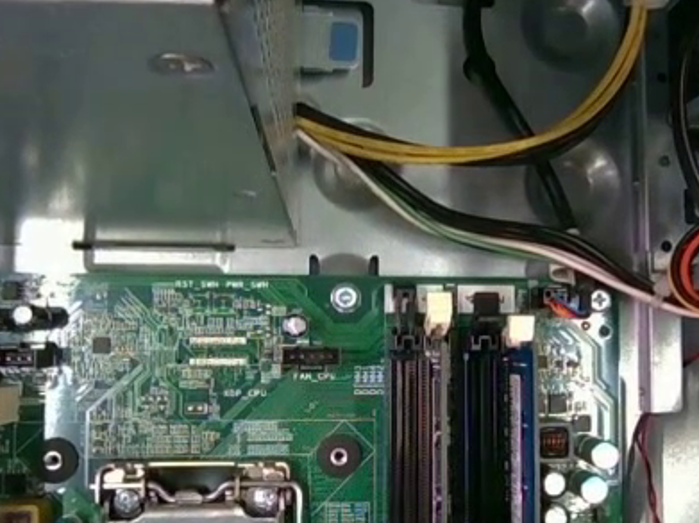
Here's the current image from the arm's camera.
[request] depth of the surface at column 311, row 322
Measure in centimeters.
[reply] I'd estimate 19.6 cm.
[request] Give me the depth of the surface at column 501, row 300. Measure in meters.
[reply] That's 0.196 m.
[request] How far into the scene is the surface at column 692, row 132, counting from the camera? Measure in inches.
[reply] 8.3 in.
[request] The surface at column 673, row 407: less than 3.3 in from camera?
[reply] nope
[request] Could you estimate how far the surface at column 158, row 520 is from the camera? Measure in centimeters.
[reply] Depth: 18.4 cm.
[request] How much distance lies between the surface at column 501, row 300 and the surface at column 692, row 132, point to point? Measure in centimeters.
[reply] About 8.2 cm.
